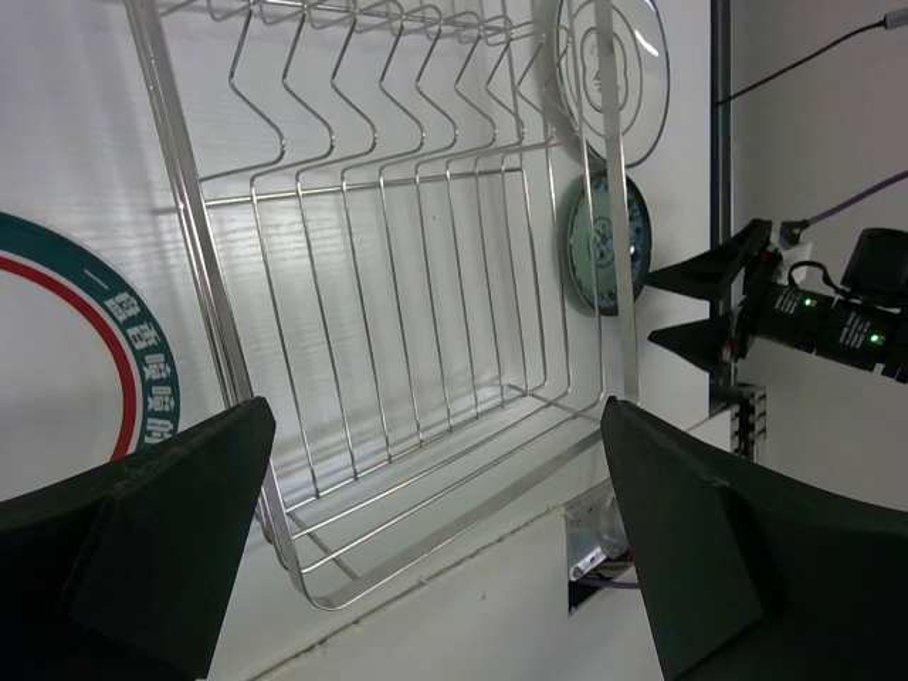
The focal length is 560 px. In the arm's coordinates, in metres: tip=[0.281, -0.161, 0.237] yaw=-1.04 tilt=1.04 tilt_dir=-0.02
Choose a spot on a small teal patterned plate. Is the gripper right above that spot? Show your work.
Small teal patterned plate: pixel (578, 227)
Where the gripper would land: (249, 375)
Gap right in the image: about 0.368 m
Gap up in the image: about 0.114 m
Image right, in the arm's axes = (cos(yaw), sin(yaw)) = (cos(-1.04), sin(-1.04)) = (0.506, -0.862)
Image up, in the arm's axes = (-sin(yaw), cos(yaw)) = (0.862, 0.506)
Move = gap right * image right + gap up * image up = 0.368 * (0.506, -0.862) + 0.114 * (0.862, 0.506) = (0.284, -0.260) m
New position = tip + move = (0.281, -0.161) + (0.284, -0.260) = (0.565, -0.421) m
Length of the move = sqrt(0.284^2 + (-0.260)^2) = 0.385 m
Lined up (within 0.02 m)? 0.385 >= 0.02, so no
